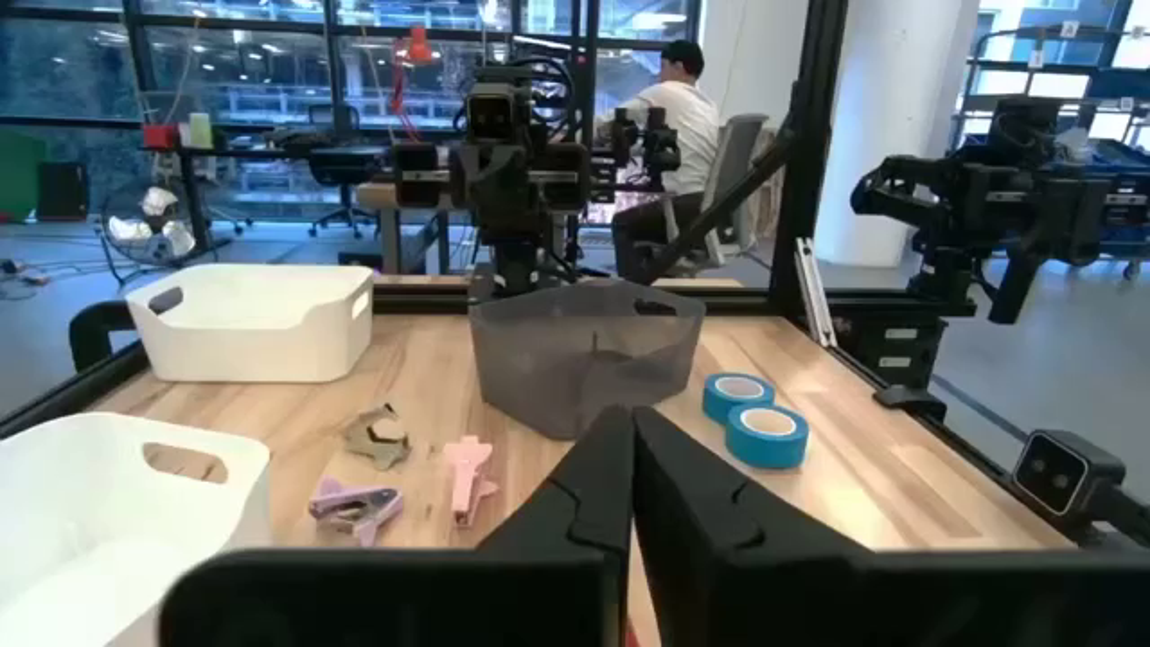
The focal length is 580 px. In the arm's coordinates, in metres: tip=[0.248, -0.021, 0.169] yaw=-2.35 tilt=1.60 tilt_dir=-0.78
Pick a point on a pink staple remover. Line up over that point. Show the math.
Pink staple remover: at (469, 452)
Going straight down, the gripper lands: below the picture
Offset right in the picture ≈ -0.078 m
Offset up in the picture ≈ 0.238 m
Picture right, in the arm's axes = (cos(yaw), sin(yaw)) = (cos(-2.35), sin(-2.35)) = (-0.703, -0.711)
Picture up, in the arm's axes = (-sin(yaw), cos(yaw)) = (0.711, -0.703)
Move = offset right · picture right + offset up · picture up = -0.078 · (-0.703, -0.711) + 0.238 · (0.711, -0.703) = (0.224, -0.112) m
New position = tip + move = (0.248, -0.021) + (0.224, -0.112) = (0.472, -0.133) m
Distance to move = √(0.224² + (-0.112)²) = 0.250 m
Lined up already (within 0.02 m)? 0.250 ≥ 0.02, so no
